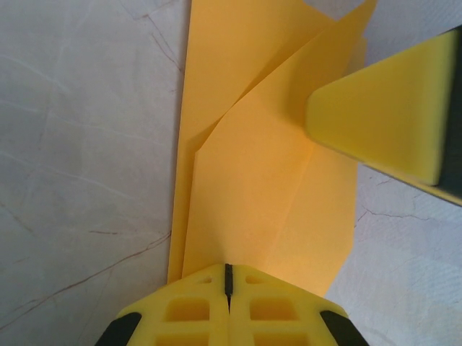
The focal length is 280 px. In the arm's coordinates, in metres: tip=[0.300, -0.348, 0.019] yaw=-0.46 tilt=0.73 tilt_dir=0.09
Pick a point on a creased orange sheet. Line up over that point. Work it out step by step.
Creased orange sheet: pixel (258, 169)
Where the gripper would land: (223, 277)
Error right in the picture ~ 0.013 m
Error up in the picture ~ 0.037 m
Picture right, in the arm's axes = (cos(yaw), sin(yaw)) = (cos(-0.46), sin(-0.46)) = (0.896, -0.444)
Picture up, in the arm's axes = (-sin(yaw), cos(yaw)) = (0.444, 0.896)
Move = error right * picture right + error up * picture up = 0.013 * (0.896, -0.444) + 0.037 * (0.444, 0.896) = (0.028, 0.027) m
Target = tip + move = (0.300, -0.348) + (0.028, 0.027) = (0.328, -0.321) m
Distance to move = sqrt(0.028**2 + 0.027**2) = 0.039 m
Lined up to begin with (within 0.02 m)? 0.039 >= 0.02, so no
